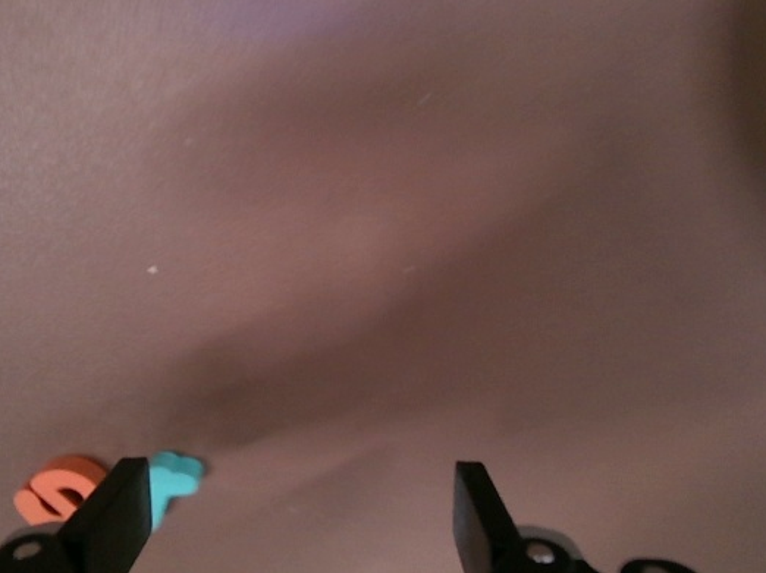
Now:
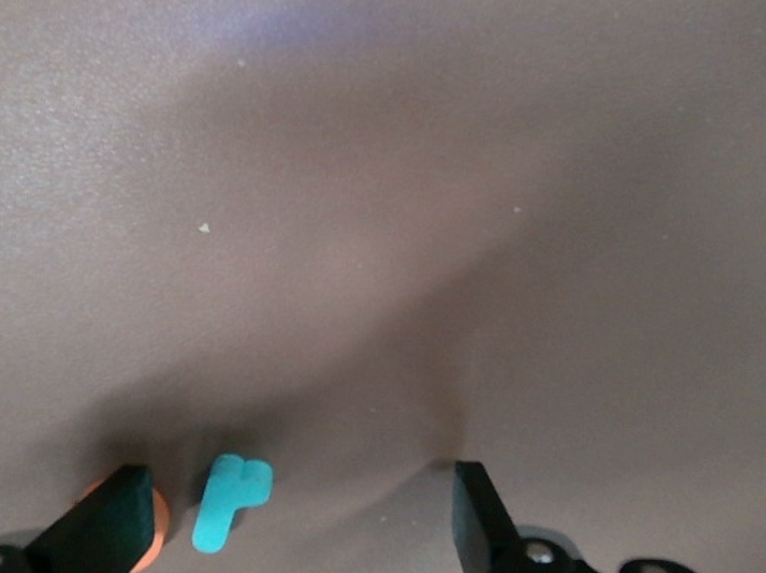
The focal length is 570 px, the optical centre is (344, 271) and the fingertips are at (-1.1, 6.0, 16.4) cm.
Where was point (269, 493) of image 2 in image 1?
[199, 484]
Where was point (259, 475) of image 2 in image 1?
[189, 470]
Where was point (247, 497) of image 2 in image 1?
[179, 488]
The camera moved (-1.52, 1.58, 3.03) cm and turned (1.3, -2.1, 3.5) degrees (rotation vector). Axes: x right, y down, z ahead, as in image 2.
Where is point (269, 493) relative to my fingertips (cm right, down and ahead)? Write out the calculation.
Same point in image 1: (199, 484)
Lens distortion: small
With the camera's turn undone = (199, 484) rotated by (-1.3, 2.1, -3.5) degrees = (233, 505)
Parallax in x = 233 − 269 = -36 px
Pixels from centre = 233 − 344 = -111 px
Depth = (focal length × move right − pixels from centre × move ahead) / parallax = (570 × (-1.52) − (-111) × 3.03) / (-36) = (-866.4 − (-336.33)) / (-36) = -530.07 / (-36) = 14.7 cm
Right of the camera = (x − centre x) × depth / focal length = (269 − 344) × 14.7 / 570 = -1.9 cm
Down from the camera = (y − centre y) × depth / focal length = (493 − 271) × 14.7 / 570 = 5.7 cm
From the fingertips = (right, down, depth) − fingertips = (-1.9, 5.7, 14.7) − (-1.1, 6.0, 16.4) = (-0.8, -0.3, -1.7) cm
If I closed now, would that point be between the fingertips? yes
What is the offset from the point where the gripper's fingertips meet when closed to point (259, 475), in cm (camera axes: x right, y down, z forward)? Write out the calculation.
Same point in image 1: (189, 470)
Lens distortion: small
With the camera's turn undone = (189, 470) rotated by (-1.3, 2.1, -3.5) degrees = (223, 491)
Parallax in x = 223 − 259 = -36 px
Pixels from centre = 223 − 344 = -121 px
Depth = (focal length × move right − pixels from centre × move ahead) / parallax = (570 × (-1.52) − (-121) × 3.03) / (-36) = (-866.4 − (-366.63)) / (-36) = -499.77 / (-36) = 13.9 cm
Right of the camera = (x − centre x) × depth / focal length = (259 − 344) × 13.9 / 570 = -2.1 cm
Down from the camera = (y − centre y) × depth / focal length = (475 − 271) × 13.9 / 570 = 5.0 cm
From the fingertips = (right, down, depth) − fingertips = (-2.1, 5.0, 13.9) − (-1.1, 6.0, 16.4) = (-1.0, -1.0, -2.5) cm
If I closed now, would that point be between the fingertips? maybe
